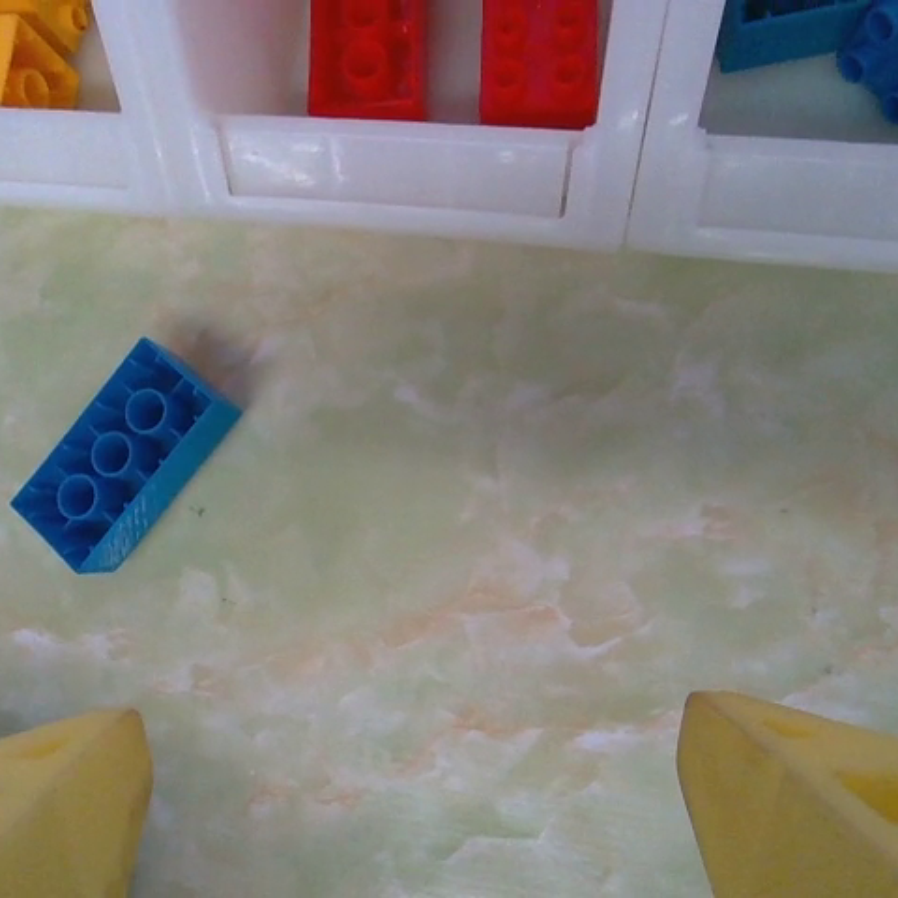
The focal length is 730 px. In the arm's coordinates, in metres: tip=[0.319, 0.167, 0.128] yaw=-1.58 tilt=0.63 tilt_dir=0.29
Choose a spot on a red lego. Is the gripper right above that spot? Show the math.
Red lego: at (365, 42)
Going straight down, the gripper lands at: (498, 646)
Offset right in the picture: about -0.027 m
Offset up in the picture: about 0.171 m
Picture right, in the arm's axes = (cos(yaw), sin(yaw)) = (cos(-1.58), sin(-1.58)) = (-0.009, -1.000)
Picture up, in the arm's axes = (-sin(yaw), cos(yaw)) = (1.000, -0.009)
Move = offset right * picture right + offset up * picture up = -0.027 * (-0.009, -1.000) + 0.171 * (1.000, -0.009) = (0.171, 0.025) m
Goal = tip + move = (0.319, 0.167) + (0.171, 0.025) = (0.490, 0.192) m
Distance to move = sqrt(0.171^2 + 0.025^2) = 0.173 m
Lined up (within 0.02 m)? 0.173 >= 0.02, so no
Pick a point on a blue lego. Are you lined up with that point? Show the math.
Blue lego: at (150, 429)
Going straight down, the gripper lands at: (498, 646)
Offset right in the picture: about -0.094 m
Offset up in the picture: about 0.063 m
Picture right, in the arm's axes = (cos(yaw), sin(yaw)) = (cos(-1.58), sin(-1.58)) = (-0.009, -1.000)
Picture up, in the arm's axes = (-sin(yaw), cos(yaw)) = (1.000, -0.009)
Move = offset right * picture right + offset up * picture up = -0.094 * (-0.009, -1.000) + 0.063 * (1.000, -0.009) = (0.064, 0.093) m
Goal = tip + move = (0.319, 0.167) + (0.064, 0.093) = (0.383, 0.260) m
Distance to move = sqrt(0.064^2 + 0.093^2) = 0.113 m
Lined up (within 0.02 m)? 0.113 >= 0.02, so no
